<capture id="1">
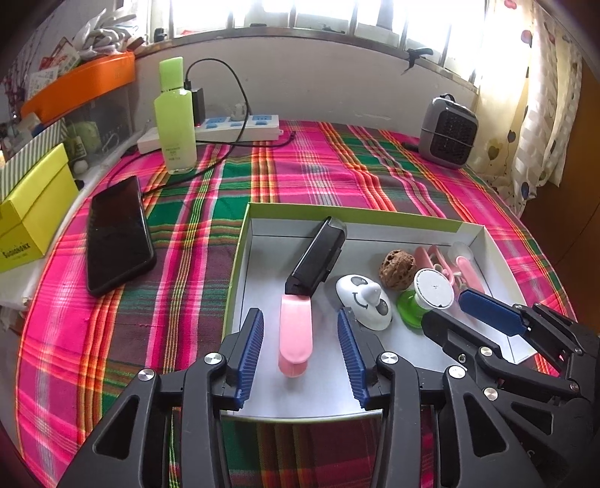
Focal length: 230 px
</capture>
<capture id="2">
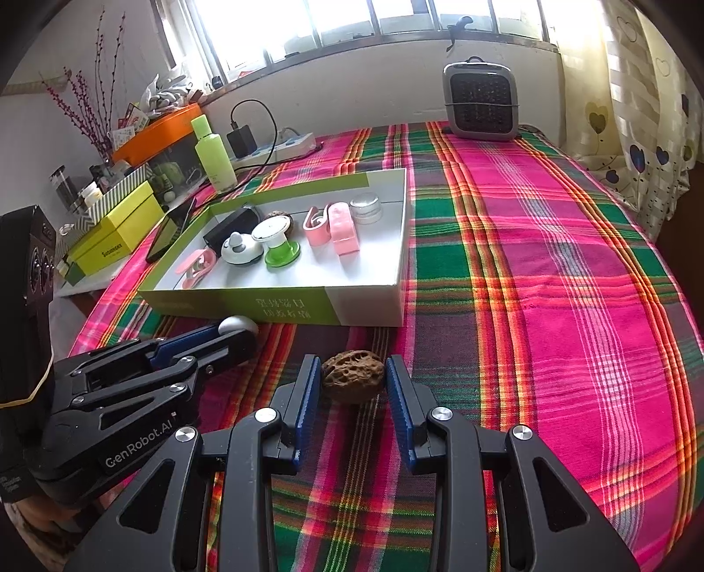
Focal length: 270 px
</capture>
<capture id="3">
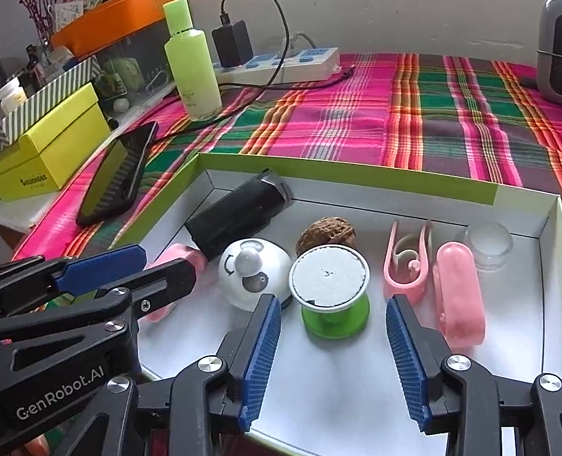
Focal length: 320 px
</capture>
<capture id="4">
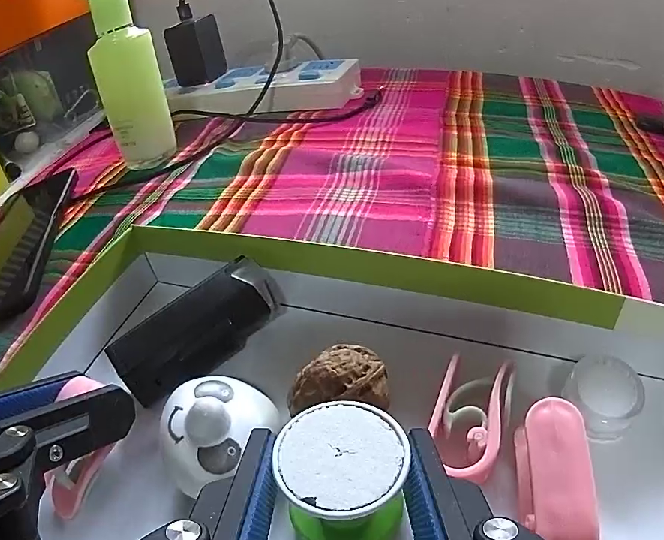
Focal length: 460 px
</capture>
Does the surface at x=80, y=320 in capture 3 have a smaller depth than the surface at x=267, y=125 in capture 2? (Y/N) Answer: Y
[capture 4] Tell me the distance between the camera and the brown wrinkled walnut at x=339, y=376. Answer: 12.8 cm
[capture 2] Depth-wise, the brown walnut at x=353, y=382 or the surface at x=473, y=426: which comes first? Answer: The surface at x=473, y=426
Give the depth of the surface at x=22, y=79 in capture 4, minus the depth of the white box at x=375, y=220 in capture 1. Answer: 24.8 cm
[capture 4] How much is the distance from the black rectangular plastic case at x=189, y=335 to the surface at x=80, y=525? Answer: 8.0 cm
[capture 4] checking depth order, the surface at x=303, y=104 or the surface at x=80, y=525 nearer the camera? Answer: The surface at x=80, y=525
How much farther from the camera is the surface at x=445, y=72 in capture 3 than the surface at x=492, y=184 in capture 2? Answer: 9.0 cm
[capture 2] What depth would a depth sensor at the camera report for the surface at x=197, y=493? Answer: 4.9 cm
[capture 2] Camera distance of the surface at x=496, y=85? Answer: 26.3 cm
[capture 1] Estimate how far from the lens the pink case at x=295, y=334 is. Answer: 12.0 cm
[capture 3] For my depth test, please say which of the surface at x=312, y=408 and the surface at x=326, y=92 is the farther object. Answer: The surface at x=326, y=92
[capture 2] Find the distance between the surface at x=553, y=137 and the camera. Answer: 45.1 cm
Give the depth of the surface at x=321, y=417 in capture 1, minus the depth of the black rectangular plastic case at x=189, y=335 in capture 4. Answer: -4.9 cm
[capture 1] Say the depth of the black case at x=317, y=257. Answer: 15.1 cm
